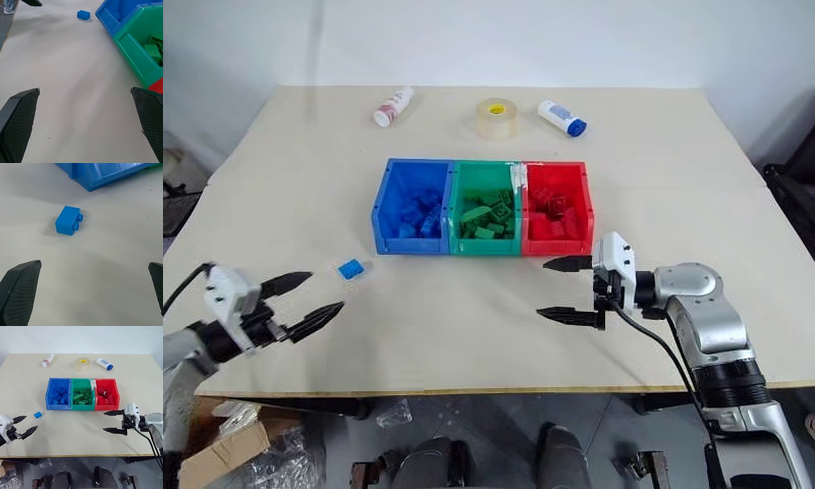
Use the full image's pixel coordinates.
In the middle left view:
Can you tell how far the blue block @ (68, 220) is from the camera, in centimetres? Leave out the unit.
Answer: 18.3
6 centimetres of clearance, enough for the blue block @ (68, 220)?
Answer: Yep
